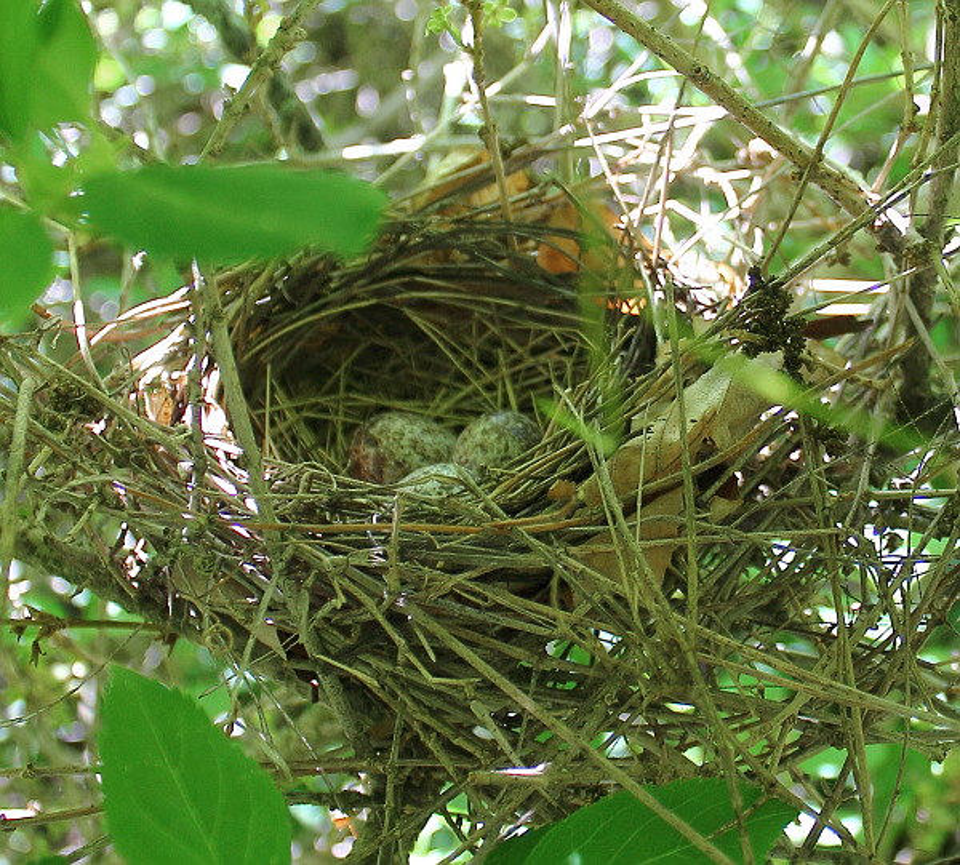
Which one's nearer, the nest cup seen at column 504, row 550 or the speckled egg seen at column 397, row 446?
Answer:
Looks like the nest cup.
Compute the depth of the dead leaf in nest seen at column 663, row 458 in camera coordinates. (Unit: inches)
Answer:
That's 12.1 in.
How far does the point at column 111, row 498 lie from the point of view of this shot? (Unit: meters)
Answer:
0.312 m from the camera.
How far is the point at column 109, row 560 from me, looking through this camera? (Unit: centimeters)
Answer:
Looks like 32.1 cm.
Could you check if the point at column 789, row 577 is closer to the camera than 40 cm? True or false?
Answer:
True.
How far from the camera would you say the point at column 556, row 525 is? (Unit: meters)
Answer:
It's about 0.303 m away.
